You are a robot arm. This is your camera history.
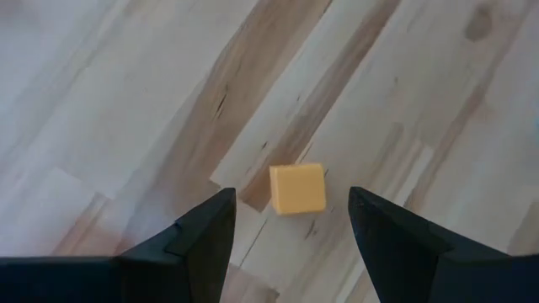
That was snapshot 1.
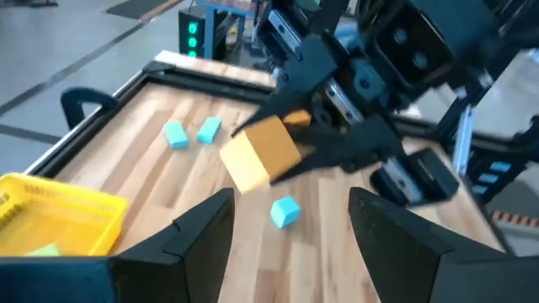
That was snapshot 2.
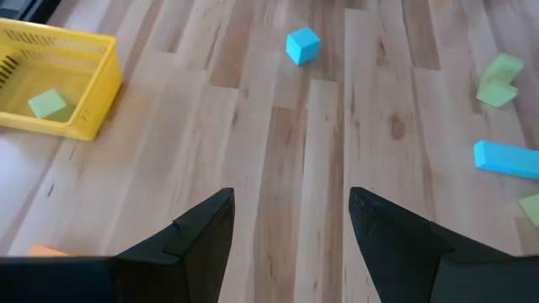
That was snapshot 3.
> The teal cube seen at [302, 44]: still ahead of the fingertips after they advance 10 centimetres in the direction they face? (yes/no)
Yes
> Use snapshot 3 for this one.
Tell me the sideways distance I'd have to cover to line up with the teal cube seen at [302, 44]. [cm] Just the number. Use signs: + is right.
2.8
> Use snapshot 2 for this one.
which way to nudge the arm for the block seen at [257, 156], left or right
left
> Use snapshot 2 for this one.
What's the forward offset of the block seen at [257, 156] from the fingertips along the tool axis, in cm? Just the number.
3.6
